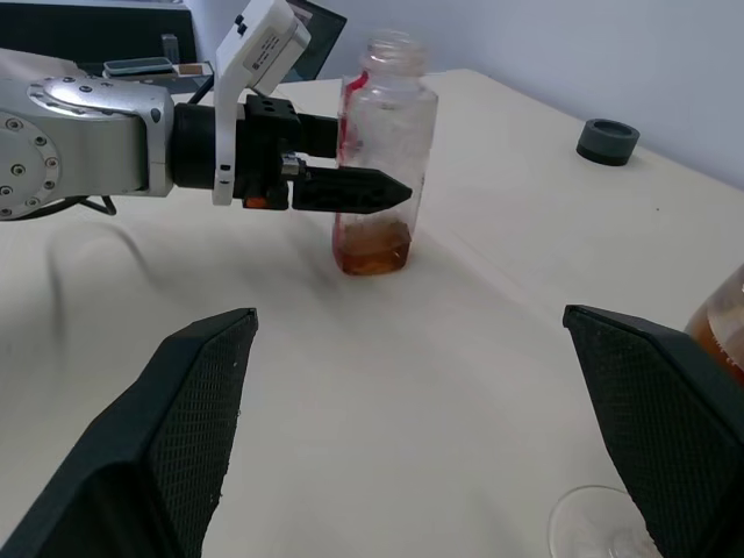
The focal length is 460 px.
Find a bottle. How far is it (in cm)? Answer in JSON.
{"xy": [388, 107], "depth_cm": 27.2}
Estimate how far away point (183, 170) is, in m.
0.264
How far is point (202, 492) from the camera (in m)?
0.070
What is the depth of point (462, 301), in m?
0.325
